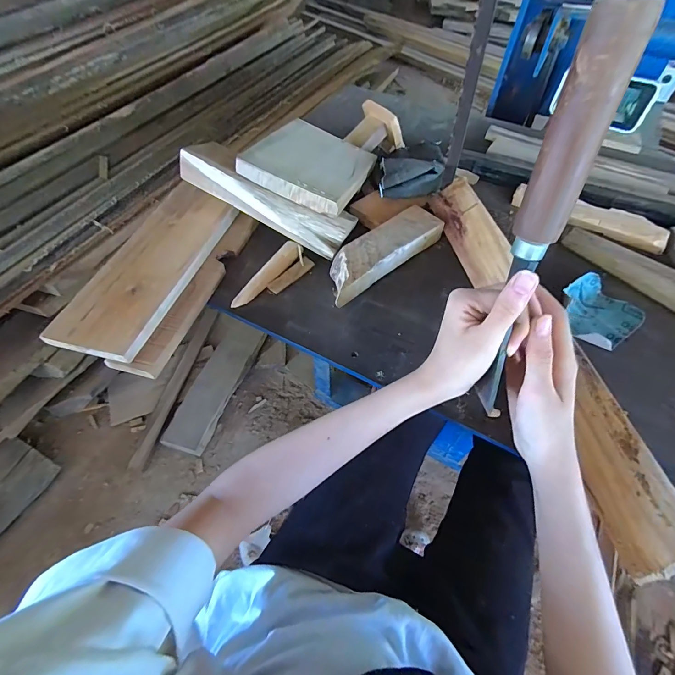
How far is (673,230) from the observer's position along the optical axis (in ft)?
1.610

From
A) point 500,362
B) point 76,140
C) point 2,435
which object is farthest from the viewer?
point 76,140

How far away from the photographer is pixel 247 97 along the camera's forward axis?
1.571 meters

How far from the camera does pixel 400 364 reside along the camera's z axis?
1.299 ft

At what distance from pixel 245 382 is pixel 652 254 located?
107.1 centimetres

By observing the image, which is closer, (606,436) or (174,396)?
(606,436)

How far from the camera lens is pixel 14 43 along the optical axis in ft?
3.714

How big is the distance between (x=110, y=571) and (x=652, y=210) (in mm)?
758

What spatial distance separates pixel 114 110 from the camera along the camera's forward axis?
1243 millimetres

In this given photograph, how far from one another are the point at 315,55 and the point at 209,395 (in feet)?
5.988

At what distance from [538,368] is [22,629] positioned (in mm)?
359

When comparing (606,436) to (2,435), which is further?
(2,435)

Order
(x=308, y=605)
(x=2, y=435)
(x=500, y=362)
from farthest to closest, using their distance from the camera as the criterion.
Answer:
1. (x=2, y=435)
2. (x=308, y=605)
3. (x=500, y=362)

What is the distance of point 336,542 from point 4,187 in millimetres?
1390

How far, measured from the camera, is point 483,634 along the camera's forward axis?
1.429ft

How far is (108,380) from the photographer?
3.745 feet

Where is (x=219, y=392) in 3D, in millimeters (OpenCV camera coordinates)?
(-375, 174, 1145)

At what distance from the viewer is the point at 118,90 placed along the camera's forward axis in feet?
4.064

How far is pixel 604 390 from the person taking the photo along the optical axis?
32.3 centimetres

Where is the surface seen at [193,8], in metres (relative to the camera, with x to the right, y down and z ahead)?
(-0.566, -1.294, 1.411)

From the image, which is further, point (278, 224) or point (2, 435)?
point (2, 435)

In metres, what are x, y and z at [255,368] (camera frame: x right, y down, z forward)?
(-0.281, 0.107, 1.232)

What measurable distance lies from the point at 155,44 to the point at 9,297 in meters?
1.027
